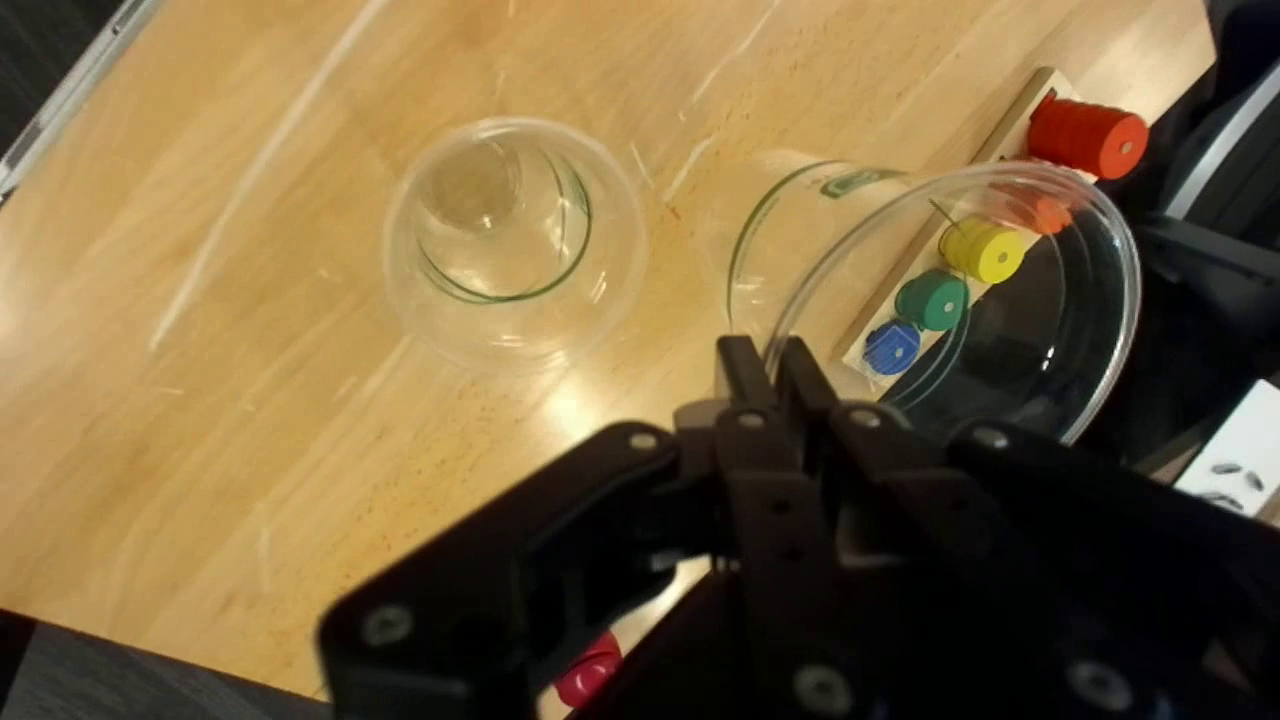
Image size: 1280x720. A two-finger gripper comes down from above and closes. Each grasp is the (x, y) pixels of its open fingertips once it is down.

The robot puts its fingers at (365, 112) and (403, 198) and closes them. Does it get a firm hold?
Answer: No

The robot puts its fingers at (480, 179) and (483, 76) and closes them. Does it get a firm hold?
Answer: Yes

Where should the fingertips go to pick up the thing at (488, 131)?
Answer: [[478, 94], [493, 159]]

